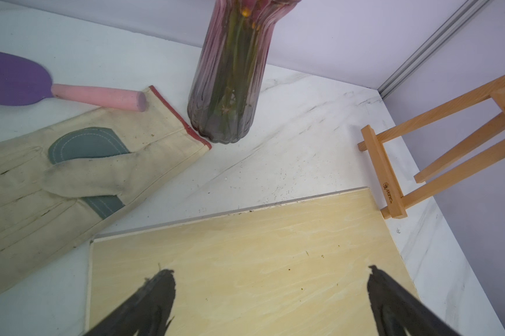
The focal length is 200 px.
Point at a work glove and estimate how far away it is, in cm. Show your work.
Location: (82, 169)
Edge pixels: (48, 127), (108, 224)
Size in pixels = √((108 - 48)² + (224 - 127)²) = 114 px
Real size ≈ 13.2 cm
Distance = focal length · real size / size in pixels = 200 · 13.2 / 114 = 23.2 cm
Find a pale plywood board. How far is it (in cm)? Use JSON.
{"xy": [272, 271], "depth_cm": 26.9}
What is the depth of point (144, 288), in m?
0.076
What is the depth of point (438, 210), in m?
0.501
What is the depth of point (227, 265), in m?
0.250
